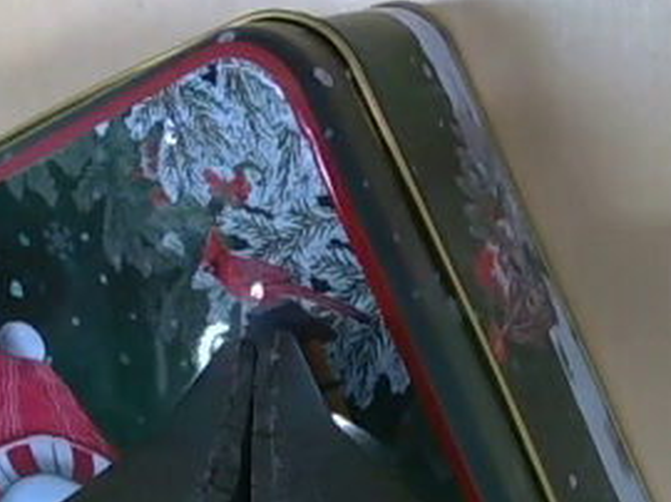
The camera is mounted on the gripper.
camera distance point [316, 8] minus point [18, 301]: 3.2 cm
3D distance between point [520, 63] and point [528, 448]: 7.6 cm
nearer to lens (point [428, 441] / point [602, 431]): point [428, 441]
